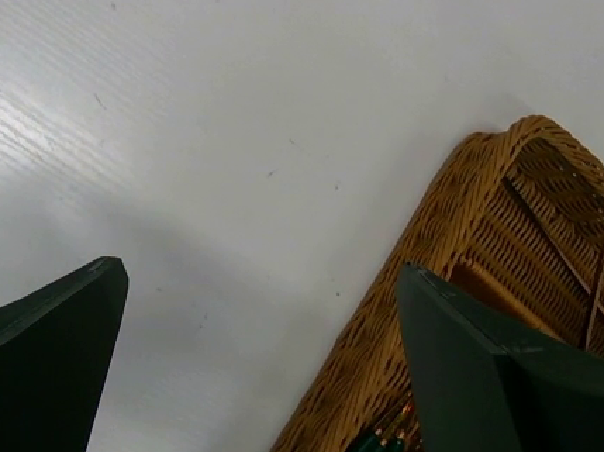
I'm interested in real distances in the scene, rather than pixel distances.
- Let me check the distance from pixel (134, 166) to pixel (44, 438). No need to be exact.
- 24 centimetres
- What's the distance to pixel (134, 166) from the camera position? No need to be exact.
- 33 centimetres
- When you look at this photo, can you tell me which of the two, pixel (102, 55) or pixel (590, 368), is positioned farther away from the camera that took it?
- pixel (102, 55)
